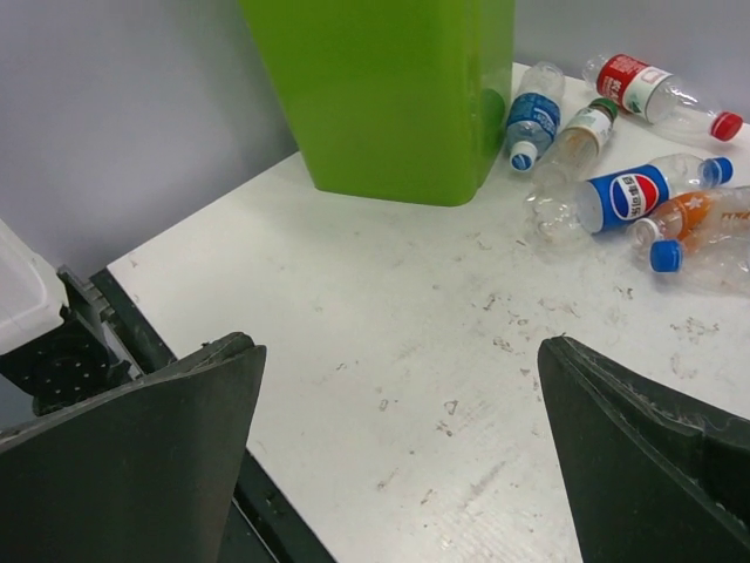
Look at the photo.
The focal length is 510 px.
- Measure the sideways offset of the blue cap seen at column 666, row 249 from the jaws.
Options: 24 cm to the right | 24 cm to the left
- 24 cm to the right
- Is the target, the lime-green bin seen at column 389, row 69, left or right of where the fingers are?
Options: right | left
- left
- What is the depth gap between the gripper fingertips and the blue cap seen at column 666, row 249, along the approach direction only?
Options: 24 cm | 12 cm
- 24 cm
- How far does the hand need to go straight ahead to be even with the lime-green bin seen at column 389, row 69?
Options: 22 cm | 41 cm
- 41 cm
